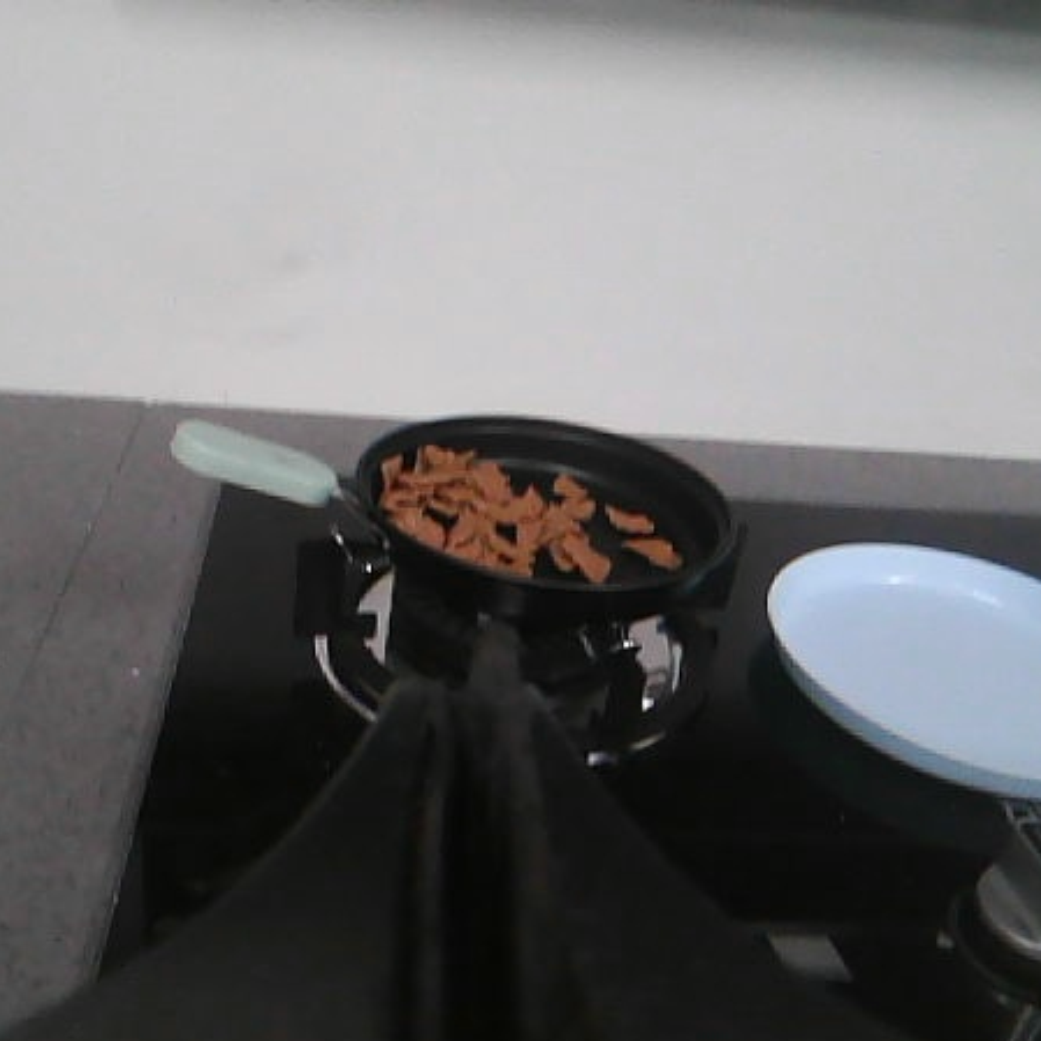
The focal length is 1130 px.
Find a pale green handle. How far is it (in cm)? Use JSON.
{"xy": [223, 453], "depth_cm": 42.0}
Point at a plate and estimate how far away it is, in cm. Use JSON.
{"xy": [965, 666], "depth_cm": 54.2}
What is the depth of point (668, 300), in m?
0.75
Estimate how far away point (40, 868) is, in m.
0.39
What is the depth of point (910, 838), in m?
0.45
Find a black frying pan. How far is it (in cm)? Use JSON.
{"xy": [624, 474], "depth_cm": 54.4}
